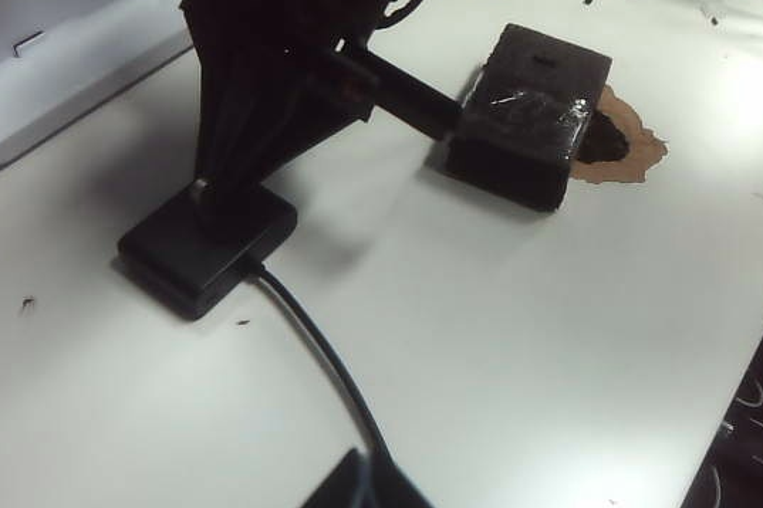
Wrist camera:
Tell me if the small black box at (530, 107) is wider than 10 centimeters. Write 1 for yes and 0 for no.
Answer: 0
